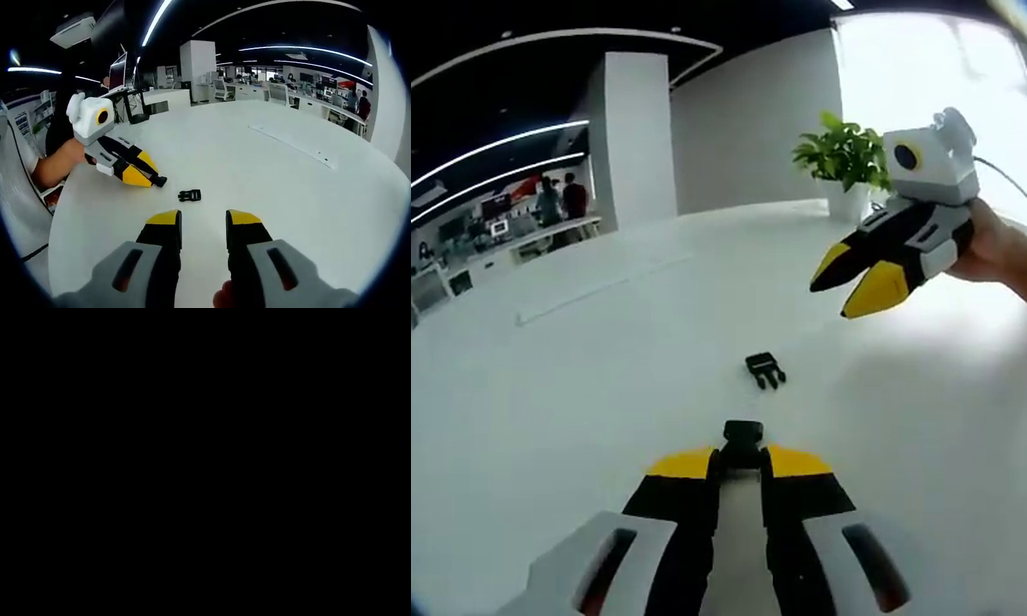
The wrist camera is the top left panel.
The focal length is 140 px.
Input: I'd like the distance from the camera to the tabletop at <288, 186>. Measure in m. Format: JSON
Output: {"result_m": 0.203}
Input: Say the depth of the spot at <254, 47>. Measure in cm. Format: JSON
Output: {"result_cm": 372.8}
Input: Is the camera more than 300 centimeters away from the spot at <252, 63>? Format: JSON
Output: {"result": true}
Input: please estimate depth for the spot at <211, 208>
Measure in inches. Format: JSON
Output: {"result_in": 7.0}
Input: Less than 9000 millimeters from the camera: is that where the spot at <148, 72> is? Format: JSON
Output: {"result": true}
